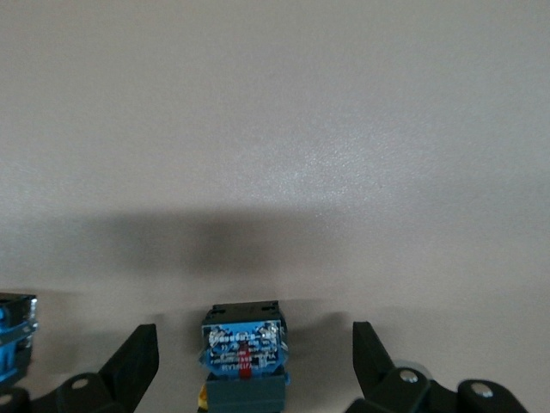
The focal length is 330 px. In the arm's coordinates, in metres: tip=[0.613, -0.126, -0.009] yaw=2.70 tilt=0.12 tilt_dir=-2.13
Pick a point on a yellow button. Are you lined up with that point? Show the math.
Yellow button: at (242, 358)
Going straight down, the gripper lands at: (255, 329)
Error right in the picture ≈ -0.005 m
Error up in the picture ≈ -0.004 m
Picture right, in the arm's axes = (cos(yaw), sin(yaw)) = (cos(2.70), sin(2.70)) = (-0.904, 0.427)
Picture up, in the arm's axes = (-sin(yaw), cos(yaw)) = (-0.427, -0.904)
Move = error right * picture right + error up * picture up = -0.005 * (-0.904, 0.427) + (-0.004) * (-0.427, -0.904) = (0.006, 0.001) m
New position = tip + move = (0.613, -0.126) + (0.006, 0.001) = (0.619, -0.125) m
Distance to move = sqrt(0.006^2 + 0.001^2) = 0.006 m
Lined up (within 0.02 m)? 0.006 < 0.02, so yes
